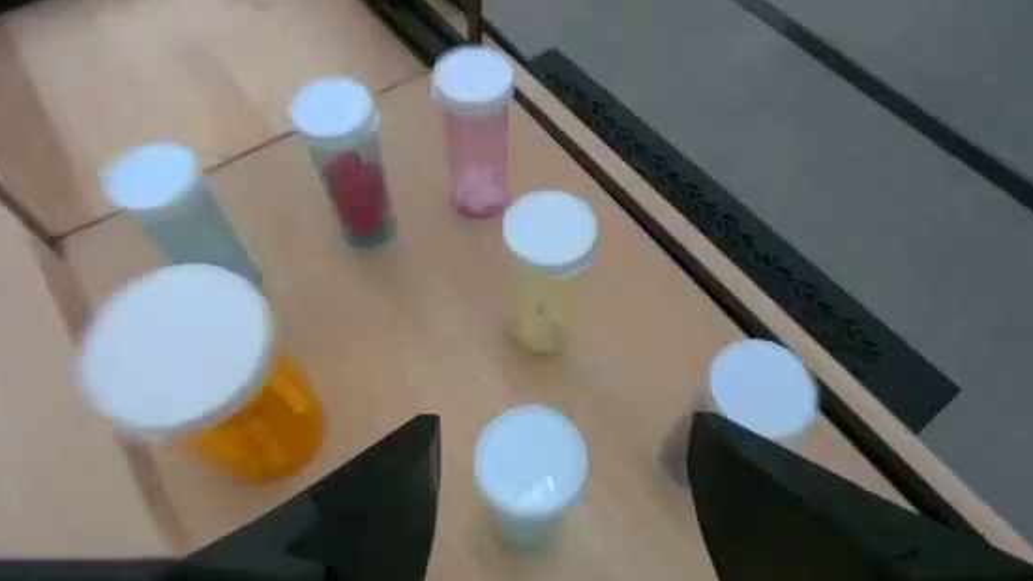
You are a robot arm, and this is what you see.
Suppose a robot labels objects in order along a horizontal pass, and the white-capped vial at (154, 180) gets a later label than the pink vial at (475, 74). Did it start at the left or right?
Right.

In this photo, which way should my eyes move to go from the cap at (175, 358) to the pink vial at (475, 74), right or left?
Right.

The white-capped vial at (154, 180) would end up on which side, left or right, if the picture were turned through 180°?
Right.

